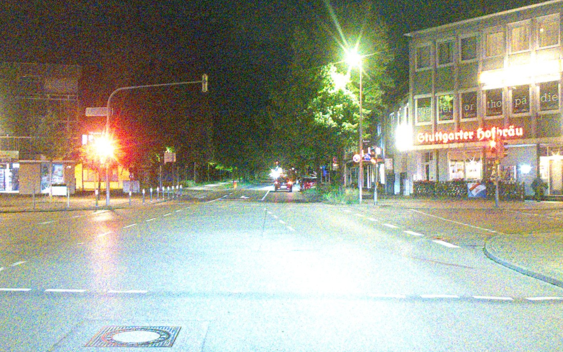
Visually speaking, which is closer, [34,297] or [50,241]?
[34,297]

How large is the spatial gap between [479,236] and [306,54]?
85.0 feet

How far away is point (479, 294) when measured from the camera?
28.3 ft

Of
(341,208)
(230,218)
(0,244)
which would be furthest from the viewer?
(341,208)

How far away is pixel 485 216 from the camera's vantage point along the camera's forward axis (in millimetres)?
24960

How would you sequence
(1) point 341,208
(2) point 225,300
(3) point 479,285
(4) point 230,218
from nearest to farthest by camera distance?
(2) point 225,300 → (3) point 479,285 → (4) point 230,218 → (1) point 341,208

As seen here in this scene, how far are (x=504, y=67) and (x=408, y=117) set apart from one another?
330 inches

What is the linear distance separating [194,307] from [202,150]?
62.8m

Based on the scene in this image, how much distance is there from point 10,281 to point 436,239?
10.4m

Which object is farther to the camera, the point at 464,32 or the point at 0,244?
the point at 464,32

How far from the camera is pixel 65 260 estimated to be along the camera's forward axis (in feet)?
37.3

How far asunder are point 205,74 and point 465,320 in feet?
91.2

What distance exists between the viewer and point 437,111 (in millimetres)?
39675

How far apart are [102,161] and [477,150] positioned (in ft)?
77.3

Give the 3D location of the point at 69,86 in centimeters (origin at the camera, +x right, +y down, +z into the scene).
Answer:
(-1747, -701, 5218)

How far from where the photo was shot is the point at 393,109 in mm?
49603

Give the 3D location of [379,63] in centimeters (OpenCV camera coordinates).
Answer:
(614, -671, 4011)

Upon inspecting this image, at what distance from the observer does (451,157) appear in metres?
43.4

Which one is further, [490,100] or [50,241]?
[490,100]

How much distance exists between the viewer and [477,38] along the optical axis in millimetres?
37559

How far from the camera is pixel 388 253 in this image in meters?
12.9

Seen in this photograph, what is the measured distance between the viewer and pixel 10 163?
2043 inches

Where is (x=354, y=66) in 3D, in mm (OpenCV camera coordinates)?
(4568, -6505, 39790)
